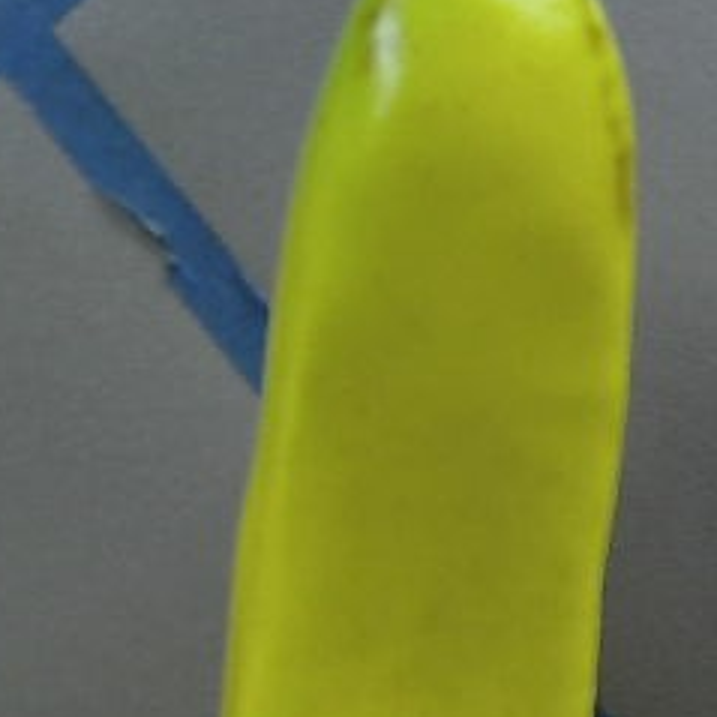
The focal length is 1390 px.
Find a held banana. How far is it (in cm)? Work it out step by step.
Position in the image: (427, 640)
Edge pixels: (242, 535), (604, 564)
Span in pixels = sqrt((604 - 242)^2 + (564 - 535)^2) = 363 px
Physical span: about 3.4 cm
Depth = focal length * physical span / span in pixels = 1390 * 3.4 / 363 = 13.0 cm
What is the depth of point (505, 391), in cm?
12.1
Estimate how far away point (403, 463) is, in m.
0.12
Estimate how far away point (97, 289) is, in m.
0.21
